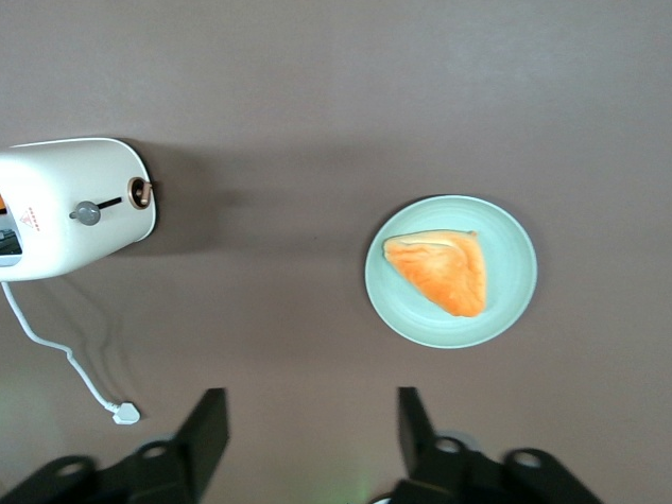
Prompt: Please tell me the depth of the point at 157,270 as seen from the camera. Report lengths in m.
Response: 0.574 m

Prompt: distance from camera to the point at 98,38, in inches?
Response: 18.9 in

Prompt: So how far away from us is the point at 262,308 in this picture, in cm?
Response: 56.9 cm

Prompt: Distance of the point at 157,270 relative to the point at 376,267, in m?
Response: 0.307 m

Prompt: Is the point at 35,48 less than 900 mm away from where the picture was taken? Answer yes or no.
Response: yes

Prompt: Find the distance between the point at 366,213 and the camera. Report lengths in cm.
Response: 50.0 cm

